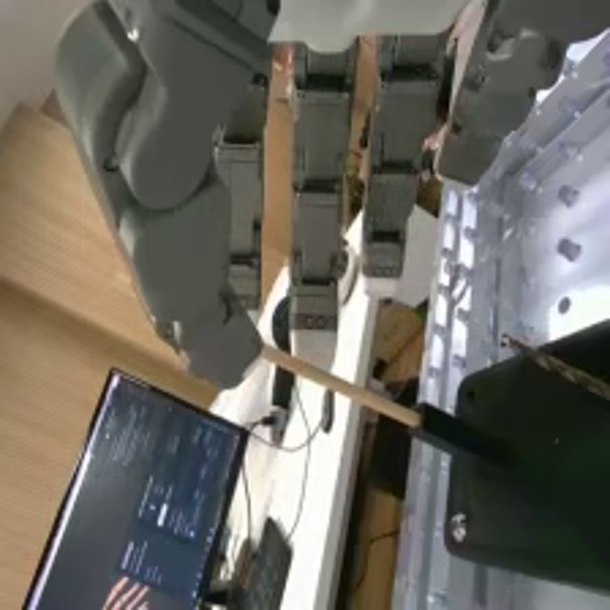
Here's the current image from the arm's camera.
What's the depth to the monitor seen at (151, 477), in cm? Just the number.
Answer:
78.6
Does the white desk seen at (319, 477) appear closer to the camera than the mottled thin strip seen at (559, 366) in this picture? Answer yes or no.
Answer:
no
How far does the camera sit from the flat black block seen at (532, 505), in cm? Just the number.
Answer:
14.4
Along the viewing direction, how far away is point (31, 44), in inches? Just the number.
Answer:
93.6
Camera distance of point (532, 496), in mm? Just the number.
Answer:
145
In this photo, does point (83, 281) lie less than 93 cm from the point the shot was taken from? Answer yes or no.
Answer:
no
